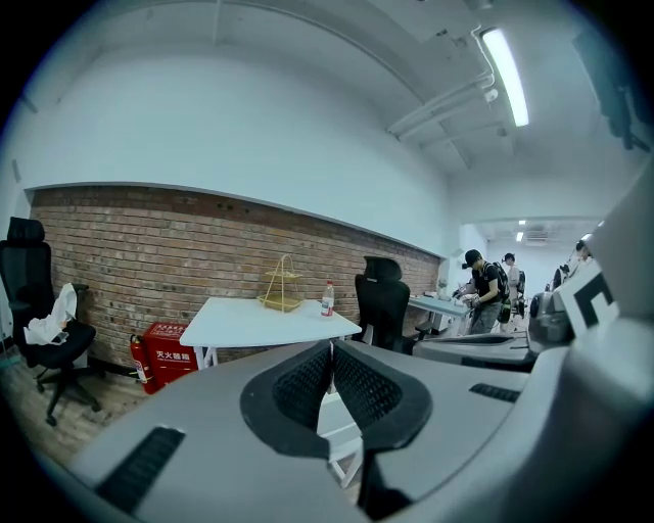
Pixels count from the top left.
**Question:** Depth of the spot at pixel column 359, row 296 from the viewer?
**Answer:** 123.1 cm

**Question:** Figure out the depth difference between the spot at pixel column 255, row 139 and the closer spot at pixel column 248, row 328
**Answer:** 22.8 cm

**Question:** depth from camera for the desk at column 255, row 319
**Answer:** 69.7 cm

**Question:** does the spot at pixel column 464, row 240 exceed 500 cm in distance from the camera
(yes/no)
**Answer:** no

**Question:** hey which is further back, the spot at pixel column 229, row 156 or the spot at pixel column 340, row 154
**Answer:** the spot at pixel column 340, row 154

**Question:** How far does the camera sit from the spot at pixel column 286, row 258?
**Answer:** 112.5 cm

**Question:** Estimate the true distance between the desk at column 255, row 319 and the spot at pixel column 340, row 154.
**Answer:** 135.9 cm

